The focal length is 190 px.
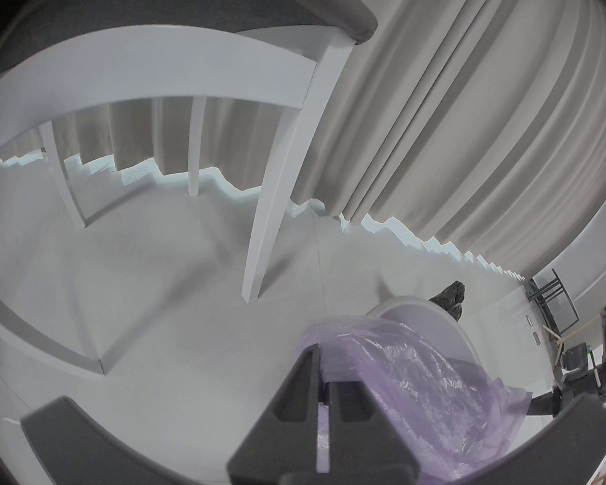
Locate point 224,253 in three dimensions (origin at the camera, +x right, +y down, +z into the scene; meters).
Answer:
(-0.189, 0.025, 0.435)

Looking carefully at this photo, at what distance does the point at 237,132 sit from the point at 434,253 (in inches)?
38.75

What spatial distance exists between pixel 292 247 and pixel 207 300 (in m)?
0.260

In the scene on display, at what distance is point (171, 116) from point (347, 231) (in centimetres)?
65.9

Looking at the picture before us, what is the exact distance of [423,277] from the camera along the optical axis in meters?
0.651

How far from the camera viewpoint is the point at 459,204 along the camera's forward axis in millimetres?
615

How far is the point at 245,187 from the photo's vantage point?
57.0cm

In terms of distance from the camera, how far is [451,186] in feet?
1.970

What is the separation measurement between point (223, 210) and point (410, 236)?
0.812m

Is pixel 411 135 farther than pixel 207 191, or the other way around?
pixel 207 191

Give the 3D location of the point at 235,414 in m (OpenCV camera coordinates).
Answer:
(-0.116, 0.278, 0.229)

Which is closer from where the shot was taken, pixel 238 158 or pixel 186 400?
pixel 186 400

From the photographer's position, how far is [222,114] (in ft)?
1.597

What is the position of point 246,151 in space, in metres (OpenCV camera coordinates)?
(-0.160, -0.252, 0.487)

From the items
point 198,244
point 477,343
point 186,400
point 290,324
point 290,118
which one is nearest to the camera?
point 290,118

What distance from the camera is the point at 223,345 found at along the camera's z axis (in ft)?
0.992

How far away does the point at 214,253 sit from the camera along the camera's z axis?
426mm

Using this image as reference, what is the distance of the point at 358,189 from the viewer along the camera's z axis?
0.576 metres

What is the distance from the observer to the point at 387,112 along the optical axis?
399mm

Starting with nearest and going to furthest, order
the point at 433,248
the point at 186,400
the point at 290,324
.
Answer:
the point at 186,400
the point at 290,324
the point at 433,248

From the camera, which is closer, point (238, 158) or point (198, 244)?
point (198, 244)

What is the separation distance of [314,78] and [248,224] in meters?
0.445

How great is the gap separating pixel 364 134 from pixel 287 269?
1.395 ft
